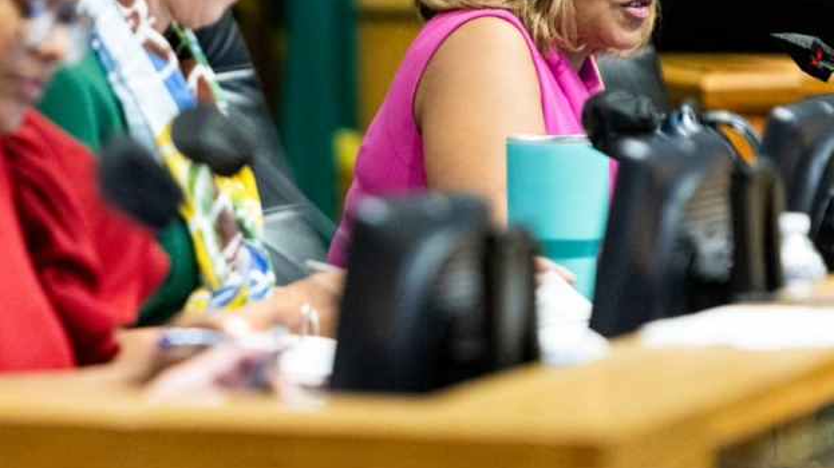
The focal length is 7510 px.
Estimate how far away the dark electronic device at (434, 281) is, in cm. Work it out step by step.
Edges: (340, 297), (535, 295)
Physical span ≈ 12.1 cm
Apparent span = sqrt((535 - 340)^2 + (297 - 295)^2) = 195 px
Depth = focal length * physical span / apparent span = 7510 * 12.1 / 195 = 466.0 cm
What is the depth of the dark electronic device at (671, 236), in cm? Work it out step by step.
Edges: (654, 137), (634, 331)
Physical span ≈ 12.7 cm
Apparent span = sqrt((654 - 634)^2 + (331 - 137)^2) = 195 px
Depth = focal length * physical span / apparent span = 7510 * 12.7 / 195 = 489.1 cm
